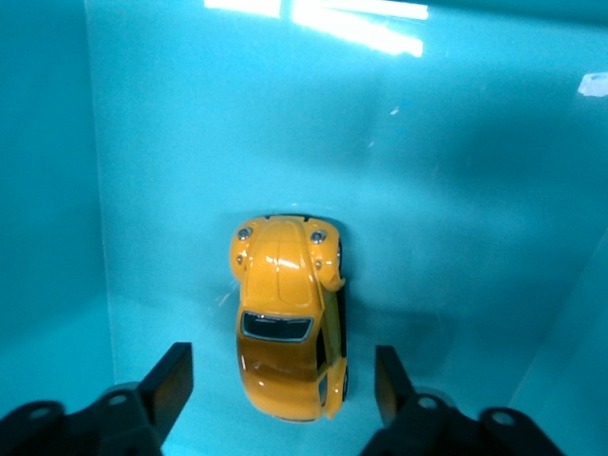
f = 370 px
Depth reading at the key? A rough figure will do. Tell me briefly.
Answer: No key in view, so I can't say.
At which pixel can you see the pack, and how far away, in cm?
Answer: The camera can't see the pack from here.
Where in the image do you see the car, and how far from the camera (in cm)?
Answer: (285, 313), 14 centimetres
